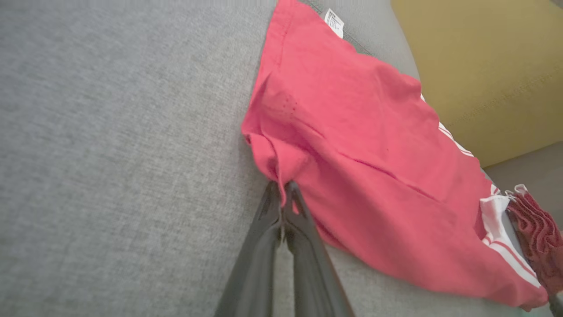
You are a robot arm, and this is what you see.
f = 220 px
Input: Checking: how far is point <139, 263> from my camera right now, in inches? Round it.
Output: 3
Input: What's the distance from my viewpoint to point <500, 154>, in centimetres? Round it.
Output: 62
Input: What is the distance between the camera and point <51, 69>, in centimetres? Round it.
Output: 8
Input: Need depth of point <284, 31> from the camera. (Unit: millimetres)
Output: 180
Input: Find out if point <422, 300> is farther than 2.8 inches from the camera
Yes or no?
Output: Yes.
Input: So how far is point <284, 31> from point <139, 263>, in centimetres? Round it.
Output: 19
